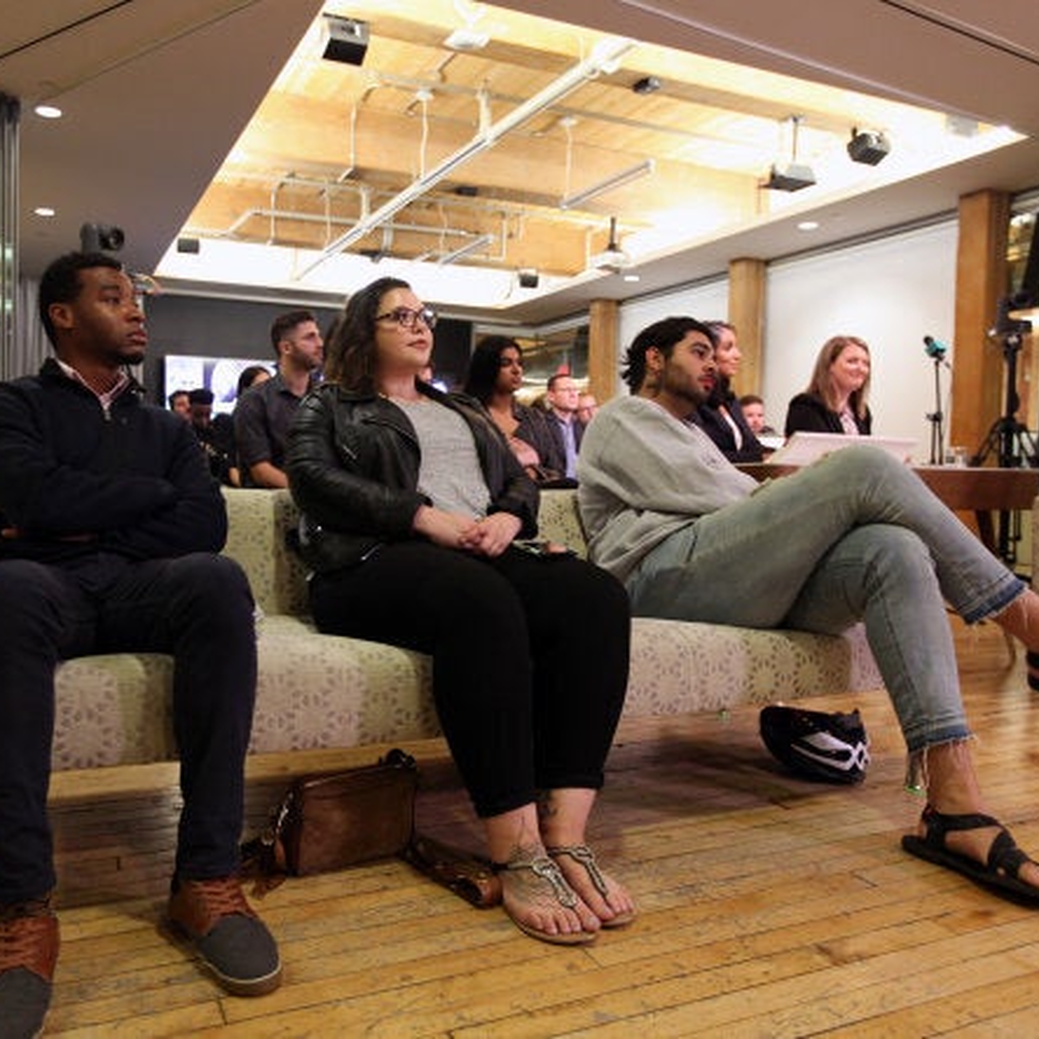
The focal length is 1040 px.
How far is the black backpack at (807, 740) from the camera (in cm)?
235.5
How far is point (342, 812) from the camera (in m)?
1.772
